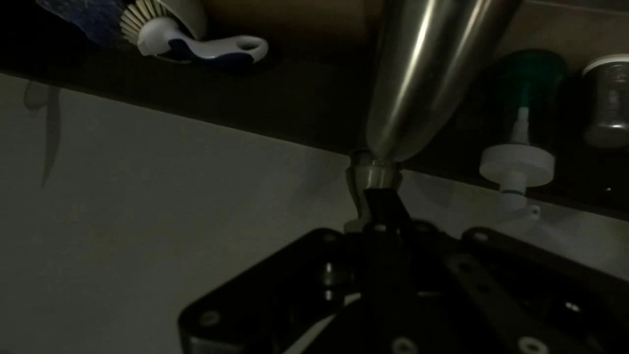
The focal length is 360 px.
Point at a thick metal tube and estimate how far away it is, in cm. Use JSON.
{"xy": [442, 33], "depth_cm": 12.0}
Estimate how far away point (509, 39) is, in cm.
33.0
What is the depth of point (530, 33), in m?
0.315
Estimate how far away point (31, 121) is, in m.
0.503
